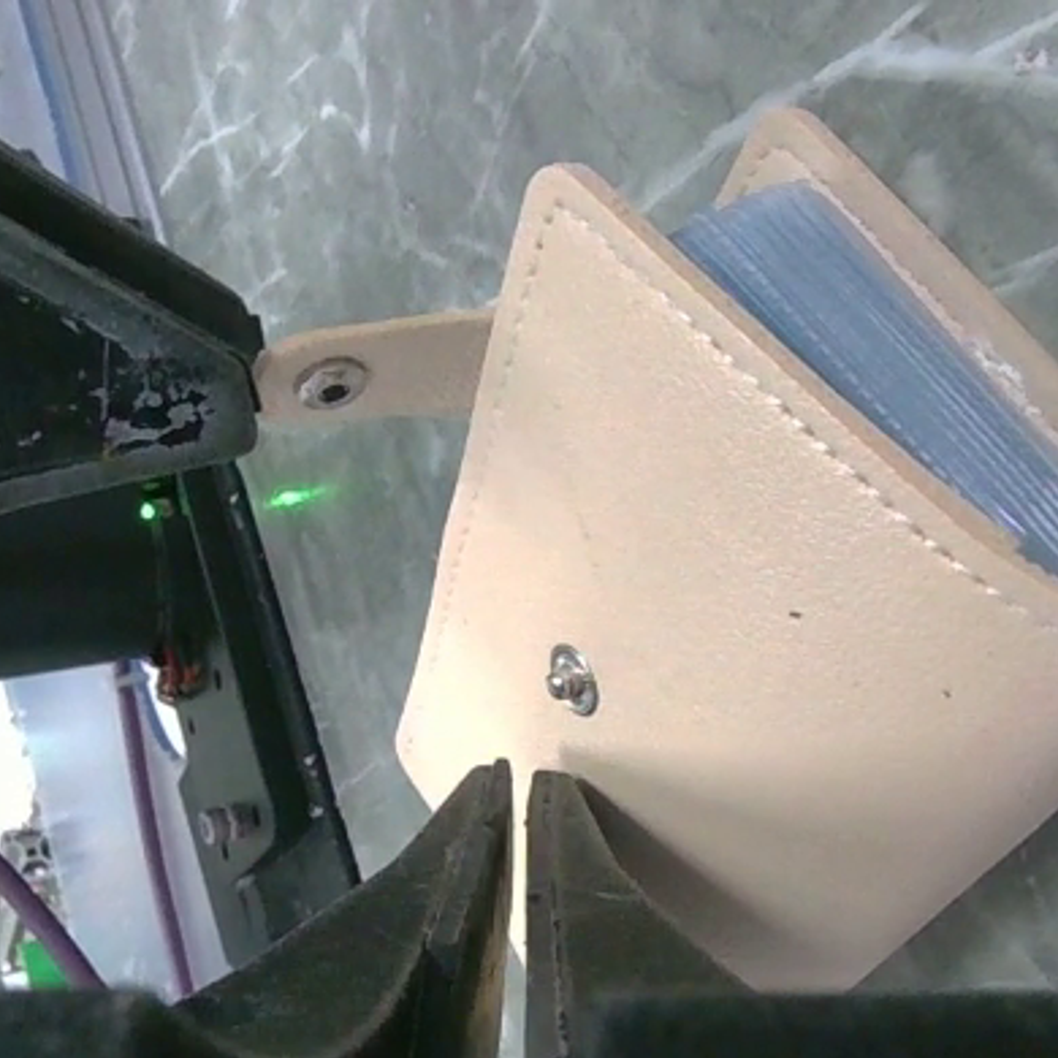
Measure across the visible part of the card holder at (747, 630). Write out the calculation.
True size ≈ 7.3 cm
Opposite edges: (495, 314), (998, 858)
Apparent size = √((998 - 495)² + (858 - 314)²) = 741 px
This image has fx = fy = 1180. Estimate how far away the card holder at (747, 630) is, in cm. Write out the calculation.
Distance = focal length × true size / apparent size = 1180 × 7.3 / 741 = 11.6 cm
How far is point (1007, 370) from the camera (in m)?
0.110
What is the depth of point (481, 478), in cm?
13.7
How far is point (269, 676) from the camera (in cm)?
31.7
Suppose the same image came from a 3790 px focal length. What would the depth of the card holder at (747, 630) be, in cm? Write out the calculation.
Distance = focal length × true size / apparent size = 3790 × 7.3 / 741 = 37.3 cm
